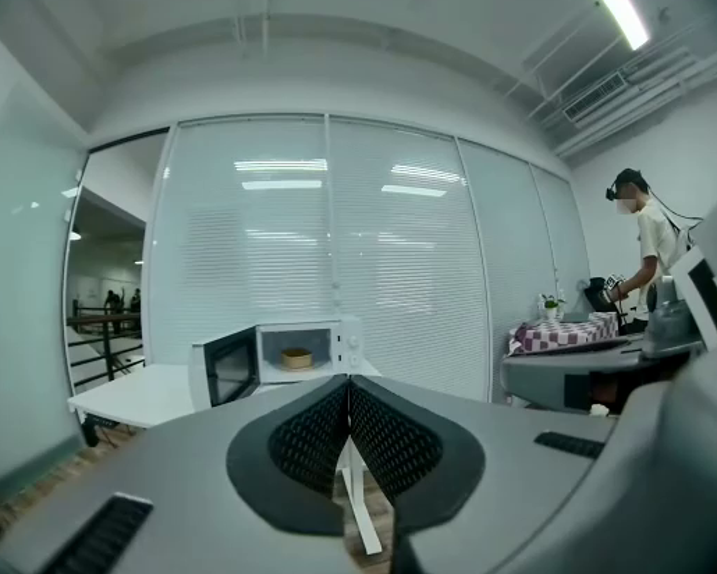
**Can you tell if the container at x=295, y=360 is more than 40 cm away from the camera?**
Yes.

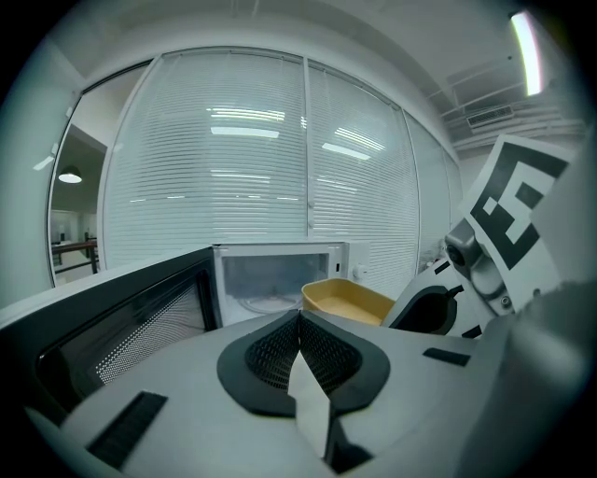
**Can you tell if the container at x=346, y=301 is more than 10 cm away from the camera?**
Yes.

